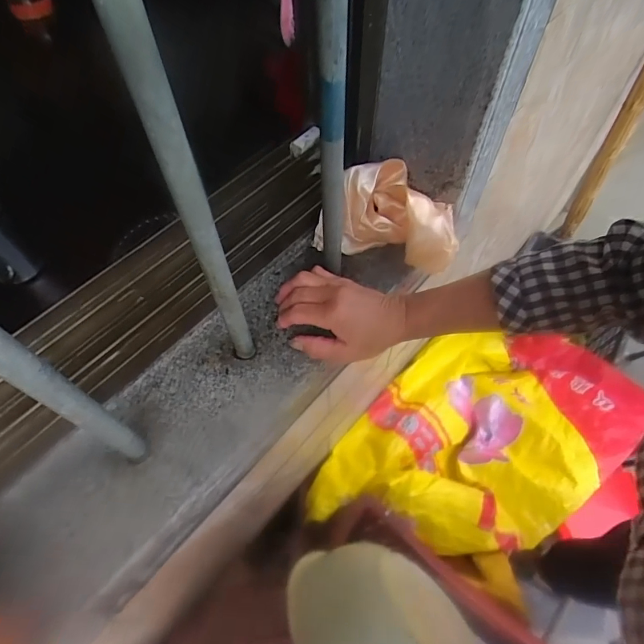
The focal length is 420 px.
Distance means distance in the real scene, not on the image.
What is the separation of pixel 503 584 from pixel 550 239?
38.18 inches

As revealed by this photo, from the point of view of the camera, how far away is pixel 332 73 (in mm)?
295

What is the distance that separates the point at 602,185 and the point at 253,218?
3.594 ft

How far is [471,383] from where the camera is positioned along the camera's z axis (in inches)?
36.57

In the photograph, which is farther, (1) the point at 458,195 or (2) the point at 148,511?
(1) the point at 458,195

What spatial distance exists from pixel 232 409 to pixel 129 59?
30.8 centimetres

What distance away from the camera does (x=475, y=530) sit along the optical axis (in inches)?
28.00

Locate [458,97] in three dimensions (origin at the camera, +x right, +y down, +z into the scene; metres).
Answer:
(0.130, -0.214, 0.404)

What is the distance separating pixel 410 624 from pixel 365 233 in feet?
1.252

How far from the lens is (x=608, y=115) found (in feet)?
3.202

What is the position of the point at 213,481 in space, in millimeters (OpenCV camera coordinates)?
(-108, 159, 424)

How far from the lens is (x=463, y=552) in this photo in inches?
27.68

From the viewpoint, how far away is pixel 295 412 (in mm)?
464

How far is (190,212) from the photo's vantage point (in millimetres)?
280

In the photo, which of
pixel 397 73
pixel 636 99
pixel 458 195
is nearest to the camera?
pixel 397 73

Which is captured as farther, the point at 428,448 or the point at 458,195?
the point at 428,448

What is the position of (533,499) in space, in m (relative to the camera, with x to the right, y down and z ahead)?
(0.419, 0.352, 0.841)

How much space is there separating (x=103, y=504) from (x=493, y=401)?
2.670 ft

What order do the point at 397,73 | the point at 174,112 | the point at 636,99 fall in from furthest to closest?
the point at 636,99
the point at 397,73
the point at 174,112

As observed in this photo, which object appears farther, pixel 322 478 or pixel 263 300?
pixel 322 478

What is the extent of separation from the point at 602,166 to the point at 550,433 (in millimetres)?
718

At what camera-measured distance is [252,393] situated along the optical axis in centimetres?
42.7

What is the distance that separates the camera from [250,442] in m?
0.441
